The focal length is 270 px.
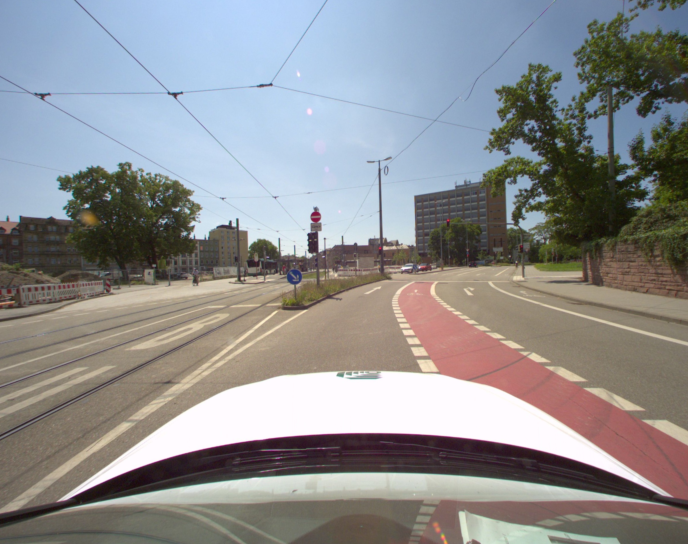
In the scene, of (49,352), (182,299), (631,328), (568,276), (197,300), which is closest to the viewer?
(49,352)

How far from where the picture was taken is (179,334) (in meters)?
6.61

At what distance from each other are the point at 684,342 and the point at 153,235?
2392 inches

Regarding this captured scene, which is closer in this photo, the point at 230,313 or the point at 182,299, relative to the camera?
the point at 230,313

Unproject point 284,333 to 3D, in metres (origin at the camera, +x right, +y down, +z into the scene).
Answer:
(-1.38, 1.43, 6.50)

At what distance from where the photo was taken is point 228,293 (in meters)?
17.9

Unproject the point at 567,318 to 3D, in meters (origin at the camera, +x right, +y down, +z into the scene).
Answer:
(6.26, 1.30, 7.38)

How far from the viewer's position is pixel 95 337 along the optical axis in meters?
6.68

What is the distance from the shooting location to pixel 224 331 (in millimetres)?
6854

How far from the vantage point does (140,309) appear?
39.2 ft

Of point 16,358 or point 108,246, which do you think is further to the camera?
point 108,246

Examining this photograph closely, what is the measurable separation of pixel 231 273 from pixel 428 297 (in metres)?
47.2

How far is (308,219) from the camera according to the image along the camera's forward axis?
47.9ft

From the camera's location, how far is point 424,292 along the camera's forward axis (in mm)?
14948

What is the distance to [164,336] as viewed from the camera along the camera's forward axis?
260 inches

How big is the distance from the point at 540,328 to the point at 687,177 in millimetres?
20576

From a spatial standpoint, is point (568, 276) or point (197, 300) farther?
point (568, 276)

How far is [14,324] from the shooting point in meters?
9.78

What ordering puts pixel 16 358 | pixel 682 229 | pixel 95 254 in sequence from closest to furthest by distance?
pixel 16 358 → pixel 682 229 → pixel 95 254

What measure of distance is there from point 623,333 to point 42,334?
1384 centimetres

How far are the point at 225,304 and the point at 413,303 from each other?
320 inches

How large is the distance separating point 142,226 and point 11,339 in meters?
50.6

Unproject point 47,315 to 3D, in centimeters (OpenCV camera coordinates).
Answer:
(-1247, 179, 1210)
